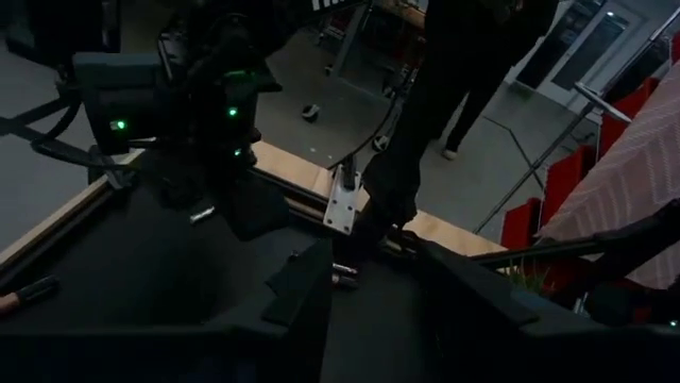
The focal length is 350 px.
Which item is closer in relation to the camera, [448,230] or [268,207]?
[268,207]

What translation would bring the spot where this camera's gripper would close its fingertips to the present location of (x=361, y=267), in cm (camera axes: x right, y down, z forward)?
(2.1, 9.8, 44.3)

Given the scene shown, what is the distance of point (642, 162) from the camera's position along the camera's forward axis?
1.153m

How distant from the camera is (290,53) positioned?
3.475 m

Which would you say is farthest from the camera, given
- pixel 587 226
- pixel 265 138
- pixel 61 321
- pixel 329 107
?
pixel 329 107

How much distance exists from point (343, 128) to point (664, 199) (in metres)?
1.976

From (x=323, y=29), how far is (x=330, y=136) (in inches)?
74.52

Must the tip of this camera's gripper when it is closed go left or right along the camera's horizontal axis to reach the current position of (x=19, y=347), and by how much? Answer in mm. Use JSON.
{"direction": "left", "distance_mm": 43}

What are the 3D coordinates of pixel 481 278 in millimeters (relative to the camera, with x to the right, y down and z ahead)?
(31, 19, 77)

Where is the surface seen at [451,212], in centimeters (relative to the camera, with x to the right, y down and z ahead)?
(74.6, 12.0, 236.4)

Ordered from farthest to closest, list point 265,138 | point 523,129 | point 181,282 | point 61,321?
point 523,129 > point 265,138 > point 181,282 > point 61,321

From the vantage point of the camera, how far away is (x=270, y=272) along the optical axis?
18.77 inches

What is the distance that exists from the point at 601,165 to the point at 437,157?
171.1 cm

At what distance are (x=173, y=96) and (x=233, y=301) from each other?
265 millimetres

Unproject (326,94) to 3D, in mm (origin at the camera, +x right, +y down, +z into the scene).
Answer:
(-140, -898, 3079)

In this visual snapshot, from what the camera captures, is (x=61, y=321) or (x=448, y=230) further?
(x=448, y=230)

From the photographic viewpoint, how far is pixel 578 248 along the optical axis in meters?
0.514

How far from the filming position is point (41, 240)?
0.375 m

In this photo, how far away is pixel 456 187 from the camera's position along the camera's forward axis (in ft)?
8.758

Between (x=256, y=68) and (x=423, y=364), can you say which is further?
(x=423, y=364)

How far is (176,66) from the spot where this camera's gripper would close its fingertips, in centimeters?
22.8

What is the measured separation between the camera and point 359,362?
0.431 metres

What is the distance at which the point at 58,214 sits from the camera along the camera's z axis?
40.5 centimetres

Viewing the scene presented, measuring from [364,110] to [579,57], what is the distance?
3869mm

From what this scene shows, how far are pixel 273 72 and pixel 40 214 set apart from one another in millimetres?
2091

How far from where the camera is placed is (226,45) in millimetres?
236

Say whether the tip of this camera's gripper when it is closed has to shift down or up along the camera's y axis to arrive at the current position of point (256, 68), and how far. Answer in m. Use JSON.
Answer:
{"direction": "up", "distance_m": 0.119}
